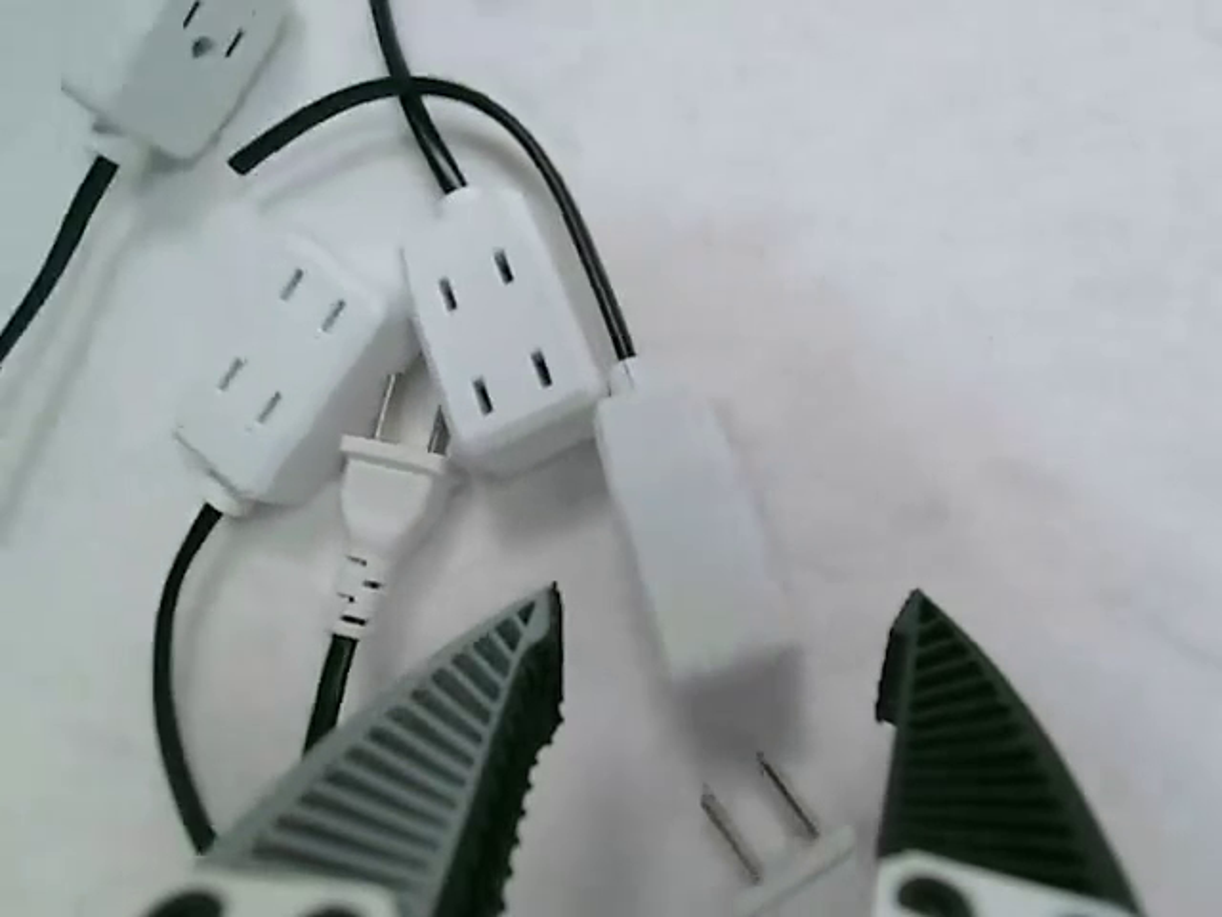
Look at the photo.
What's the actual width across the plug at 503,339?
Answer:
26 mm
The plug at 503,339 length?
Answer:
About 47 mm.
